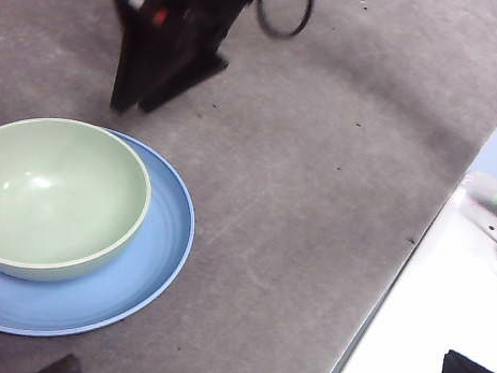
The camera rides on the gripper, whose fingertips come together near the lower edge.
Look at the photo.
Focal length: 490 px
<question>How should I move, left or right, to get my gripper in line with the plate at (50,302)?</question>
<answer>left</answer>
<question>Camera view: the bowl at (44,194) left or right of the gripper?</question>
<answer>left</answer>
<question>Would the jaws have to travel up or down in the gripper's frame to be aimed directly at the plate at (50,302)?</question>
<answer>down</answer>
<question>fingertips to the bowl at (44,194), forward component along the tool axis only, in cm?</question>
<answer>29.7cm</answer>
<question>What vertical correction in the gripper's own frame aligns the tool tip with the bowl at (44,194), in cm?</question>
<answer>3.0cm down</answer>
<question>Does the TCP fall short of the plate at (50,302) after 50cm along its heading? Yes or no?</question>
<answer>no</answer>
